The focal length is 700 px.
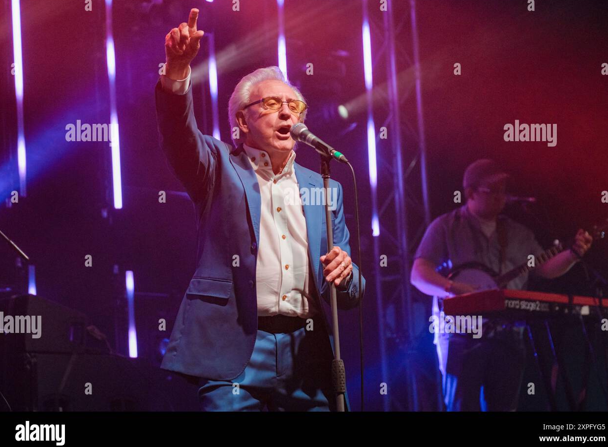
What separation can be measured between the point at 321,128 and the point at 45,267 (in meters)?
1.95

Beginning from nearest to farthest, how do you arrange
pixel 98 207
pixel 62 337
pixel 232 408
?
pixel 232 408
pixel 62 337
pixel 98 207

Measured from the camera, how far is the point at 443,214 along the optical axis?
14.7ft

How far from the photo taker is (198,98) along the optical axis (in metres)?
4.34

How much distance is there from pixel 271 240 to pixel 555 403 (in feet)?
7.47

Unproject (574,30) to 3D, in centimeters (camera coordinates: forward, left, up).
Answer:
(476, -186, 133)

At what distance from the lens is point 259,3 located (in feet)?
14.4

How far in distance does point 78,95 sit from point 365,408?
8.62 ft

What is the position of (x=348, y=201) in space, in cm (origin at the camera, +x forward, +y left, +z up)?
(478, -31, 15)

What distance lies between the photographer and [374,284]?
15.1 feet

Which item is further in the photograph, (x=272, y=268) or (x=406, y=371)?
(x=406, y=371)

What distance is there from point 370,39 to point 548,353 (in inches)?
89.1

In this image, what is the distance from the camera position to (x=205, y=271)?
264cm

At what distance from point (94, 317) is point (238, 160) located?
5.94 ft

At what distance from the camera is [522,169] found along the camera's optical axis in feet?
15.4

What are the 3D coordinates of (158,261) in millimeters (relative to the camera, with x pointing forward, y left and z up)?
(4400, 915, -242)

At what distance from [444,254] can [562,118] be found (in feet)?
4.05

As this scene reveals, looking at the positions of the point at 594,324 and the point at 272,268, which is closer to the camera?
the point at 272,268

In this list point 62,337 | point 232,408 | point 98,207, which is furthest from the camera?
point 98,207

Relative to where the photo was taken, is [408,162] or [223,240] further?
[408,162]

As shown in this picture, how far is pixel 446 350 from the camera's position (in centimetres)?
420

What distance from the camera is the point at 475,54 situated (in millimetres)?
4645
